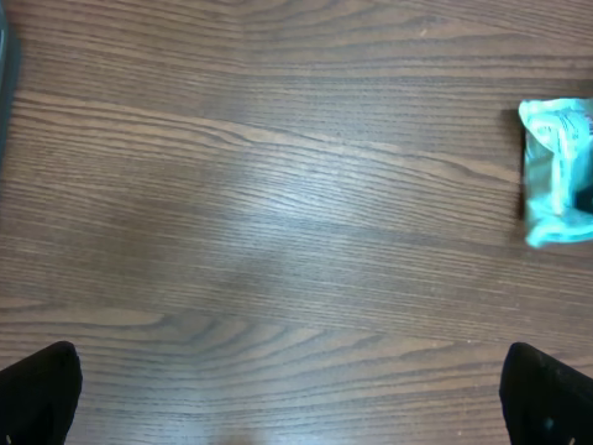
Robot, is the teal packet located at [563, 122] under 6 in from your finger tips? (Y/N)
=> N
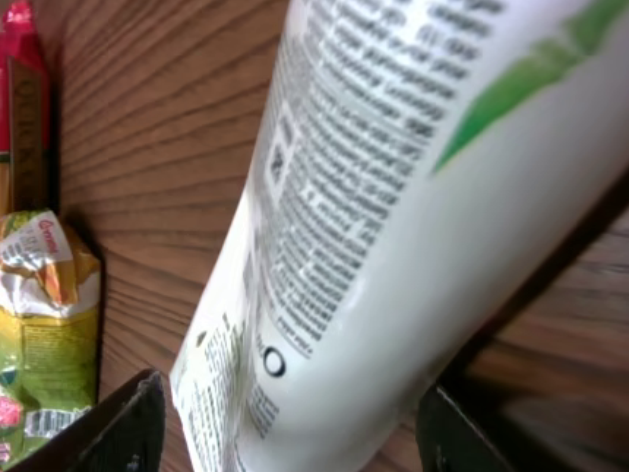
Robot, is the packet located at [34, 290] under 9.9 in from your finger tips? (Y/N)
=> Y
